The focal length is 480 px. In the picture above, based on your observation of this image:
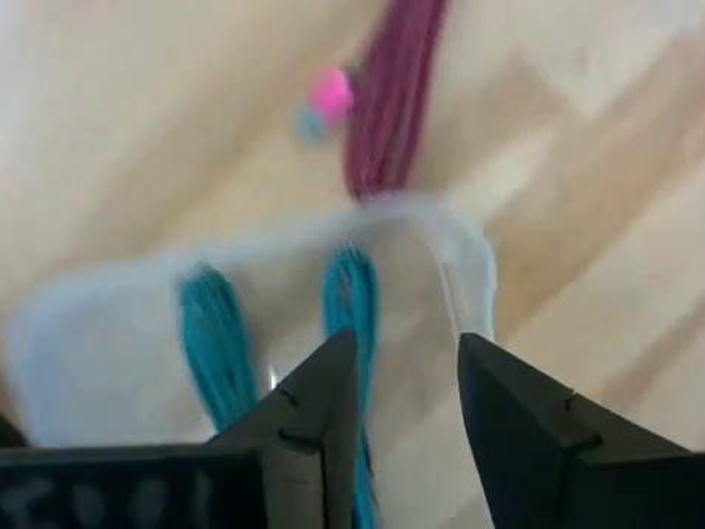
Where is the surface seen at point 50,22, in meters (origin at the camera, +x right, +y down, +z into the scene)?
(-0.126, -0.101, 0.202)

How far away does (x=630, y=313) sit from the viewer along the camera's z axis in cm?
19.9

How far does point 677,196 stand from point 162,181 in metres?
0.217

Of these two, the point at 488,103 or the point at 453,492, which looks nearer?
the point at 488,103

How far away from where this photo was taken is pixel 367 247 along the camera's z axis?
205mm

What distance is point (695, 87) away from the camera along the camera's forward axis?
18.4 cm

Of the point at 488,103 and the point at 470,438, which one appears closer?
the point at 470,438

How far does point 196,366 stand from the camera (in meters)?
0.211

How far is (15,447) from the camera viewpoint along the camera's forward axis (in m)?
0.227

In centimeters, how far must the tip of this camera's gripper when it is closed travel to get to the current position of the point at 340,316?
9.4

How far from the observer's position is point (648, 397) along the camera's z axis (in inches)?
8.03

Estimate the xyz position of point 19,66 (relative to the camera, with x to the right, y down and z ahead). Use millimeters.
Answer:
(-141, -84, 206)

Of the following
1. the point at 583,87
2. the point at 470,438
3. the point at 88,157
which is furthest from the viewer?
the point at 88,157

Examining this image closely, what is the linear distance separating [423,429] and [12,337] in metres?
0.196

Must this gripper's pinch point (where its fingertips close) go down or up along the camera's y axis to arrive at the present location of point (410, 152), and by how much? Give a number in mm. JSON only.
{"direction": "up", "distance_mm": 66}

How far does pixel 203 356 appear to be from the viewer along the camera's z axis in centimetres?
20.9

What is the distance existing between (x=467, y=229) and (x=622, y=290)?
71 millimetres

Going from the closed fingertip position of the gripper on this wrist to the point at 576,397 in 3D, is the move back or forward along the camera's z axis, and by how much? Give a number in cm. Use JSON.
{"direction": "back", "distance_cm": 3.7}

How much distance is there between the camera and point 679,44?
18.2 centimetres

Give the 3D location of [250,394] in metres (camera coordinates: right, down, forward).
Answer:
(-0.045, 0.058, 0.213)

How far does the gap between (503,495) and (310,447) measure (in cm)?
4.0

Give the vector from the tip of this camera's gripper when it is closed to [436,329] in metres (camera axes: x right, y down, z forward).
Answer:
(0.023, 0.009, 0.099)

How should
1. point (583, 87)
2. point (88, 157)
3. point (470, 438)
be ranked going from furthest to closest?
point (88, 157), point (583, 87), point (470, 438)

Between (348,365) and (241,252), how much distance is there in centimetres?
13.3

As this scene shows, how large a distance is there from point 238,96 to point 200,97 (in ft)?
0.053

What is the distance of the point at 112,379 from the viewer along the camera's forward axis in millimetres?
224
